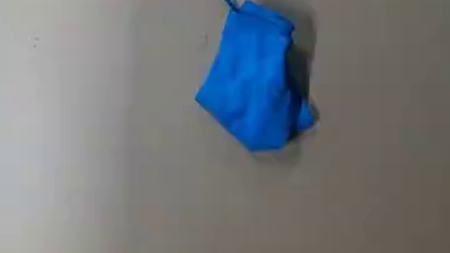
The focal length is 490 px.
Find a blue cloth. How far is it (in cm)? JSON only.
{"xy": [247, 92], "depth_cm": 54.6}
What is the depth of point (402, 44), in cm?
57.0
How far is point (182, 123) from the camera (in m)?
0.587
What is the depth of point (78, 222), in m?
0.610
